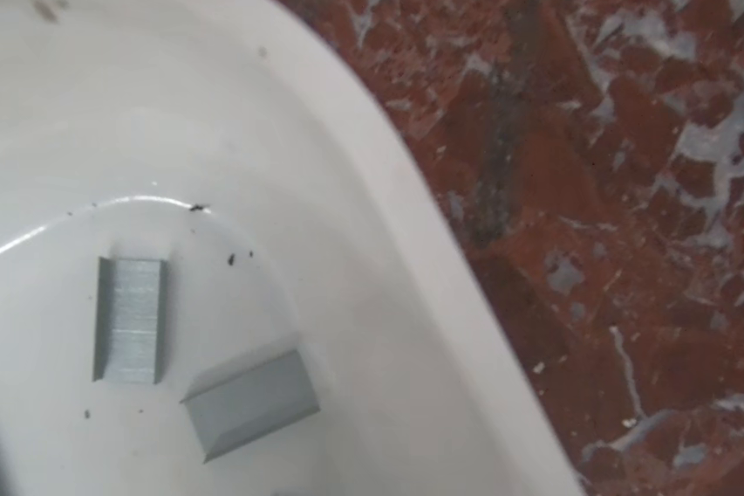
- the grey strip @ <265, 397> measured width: 0.5 inches
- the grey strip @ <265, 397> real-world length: 1.0 inches
